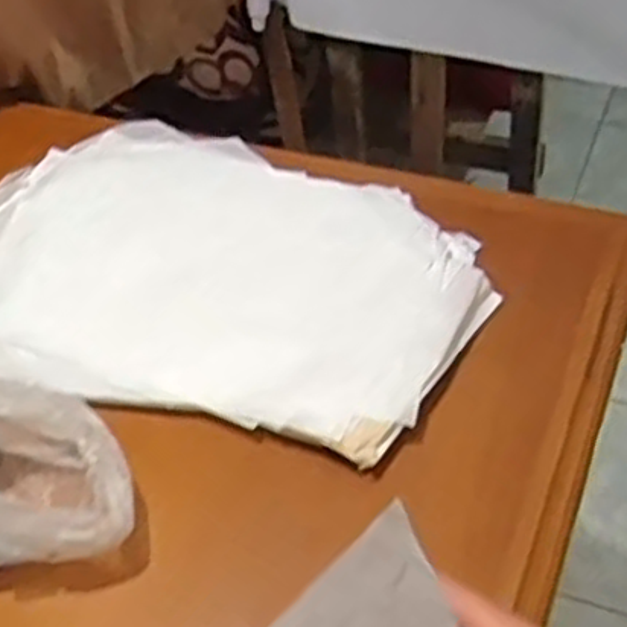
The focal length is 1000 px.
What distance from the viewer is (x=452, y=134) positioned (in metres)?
1.92

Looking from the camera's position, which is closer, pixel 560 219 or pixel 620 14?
pixel 560 219

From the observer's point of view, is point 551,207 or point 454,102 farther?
point 454,102

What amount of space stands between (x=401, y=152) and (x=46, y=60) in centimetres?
93.7

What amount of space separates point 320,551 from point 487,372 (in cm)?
21.1

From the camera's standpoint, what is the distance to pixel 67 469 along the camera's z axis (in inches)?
30.48

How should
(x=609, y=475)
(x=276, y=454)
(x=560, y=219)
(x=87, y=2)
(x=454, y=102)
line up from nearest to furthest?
(x=276, y=454) → (x=560, y=219) → (x=87, y=2) → (x=609, y=475) → (x=454, y=102)

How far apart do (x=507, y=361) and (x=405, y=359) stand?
0.10 meters

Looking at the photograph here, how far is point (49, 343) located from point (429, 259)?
1.122 feet

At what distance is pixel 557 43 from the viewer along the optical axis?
130.4 centimetres

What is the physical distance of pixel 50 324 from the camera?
87.6 cm

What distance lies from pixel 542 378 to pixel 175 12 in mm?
793

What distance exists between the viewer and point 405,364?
0.80 m

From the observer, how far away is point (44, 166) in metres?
1.04

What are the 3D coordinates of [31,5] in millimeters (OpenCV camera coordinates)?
(-321, -347, 1167)

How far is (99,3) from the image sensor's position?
1.27 metres

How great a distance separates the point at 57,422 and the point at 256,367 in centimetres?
16.6

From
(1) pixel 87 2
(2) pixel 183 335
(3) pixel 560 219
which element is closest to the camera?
(2) pixel 183 335

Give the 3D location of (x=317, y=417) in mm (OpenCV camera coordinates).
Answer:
(3, 83, 776)

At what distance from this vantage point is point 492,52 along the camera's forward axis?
1.37 metres

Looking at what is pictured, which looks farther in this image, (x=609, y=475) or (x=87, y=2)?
(x=609, y=475)

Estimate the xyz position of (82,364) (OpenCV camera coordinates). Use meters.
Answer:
(-0.196, 0.044, 0.846)

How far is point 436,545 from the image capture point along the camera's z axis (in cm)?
74.2
